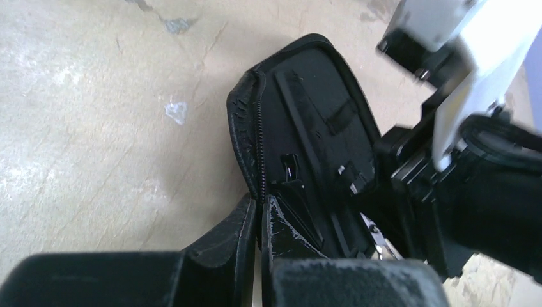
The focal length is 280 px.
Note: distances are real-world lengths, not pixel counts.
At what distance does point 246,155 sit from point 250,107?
0.03 metres

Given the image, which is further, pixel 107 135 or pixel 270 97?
pixel 270 97

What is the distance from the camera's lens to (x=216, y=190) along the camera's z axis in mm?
206

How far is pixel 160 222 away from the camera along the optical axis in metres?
0.18

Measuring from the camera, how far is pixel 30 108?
0.510 feet

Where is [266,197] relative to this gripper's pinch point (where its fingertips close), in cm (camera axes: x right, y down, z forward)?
(0.4, -0.4, -1.3)

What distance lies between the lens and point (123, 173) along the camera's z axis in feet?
0.57

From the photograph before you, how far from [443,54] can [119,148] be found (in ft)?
0.60

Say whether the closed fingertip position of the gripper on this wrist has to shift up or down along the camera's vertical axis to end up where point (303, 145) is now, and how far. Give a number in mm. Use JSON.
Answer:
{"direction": "up", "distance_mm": 33}

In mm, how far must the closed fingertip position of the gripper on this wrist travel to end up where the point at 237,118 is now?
49

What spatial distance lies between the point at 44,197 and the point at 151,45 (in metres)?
0.12

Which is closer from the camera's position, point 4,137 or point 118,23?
point 4,137

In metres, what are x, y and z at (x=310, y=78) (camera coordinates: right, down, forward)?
(0.031, -0.067, 0.239)

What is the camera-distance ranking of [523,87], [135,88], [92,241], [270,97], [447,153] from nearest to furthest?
[447,153]
[92,241]
[135,88]
[270,97]
[523,87]

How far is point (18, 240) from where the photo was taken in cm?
14.4

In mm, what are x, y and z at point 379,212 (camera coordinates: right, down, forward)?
(74, 40, 194)

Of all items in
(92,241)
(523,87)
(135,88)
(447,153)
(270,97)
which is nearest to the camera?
(447,153)

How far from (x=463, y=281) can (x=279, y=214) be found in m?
0.38

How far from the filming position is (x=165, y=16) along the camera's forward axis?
20.7cm

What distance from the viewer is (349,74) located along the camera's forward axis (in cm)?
26.0

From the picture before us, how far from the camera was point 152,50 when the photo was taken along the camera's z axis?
198 mm

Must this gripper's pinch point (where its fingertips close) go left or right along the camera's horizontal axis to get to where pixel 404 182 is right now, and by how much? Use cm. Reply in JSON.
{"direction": "right", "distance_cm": 6.8}

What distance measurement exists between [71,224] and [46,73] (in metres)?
0.09

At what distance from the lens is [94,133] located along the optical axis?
0.17 m

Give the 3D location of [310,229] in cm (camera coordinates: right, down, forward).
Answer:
(2.3, 4.8, 17.9)

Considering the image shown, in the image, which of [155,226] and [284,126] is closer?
[155,226]

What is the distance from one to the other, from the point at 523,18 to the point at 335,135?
0.502 ft
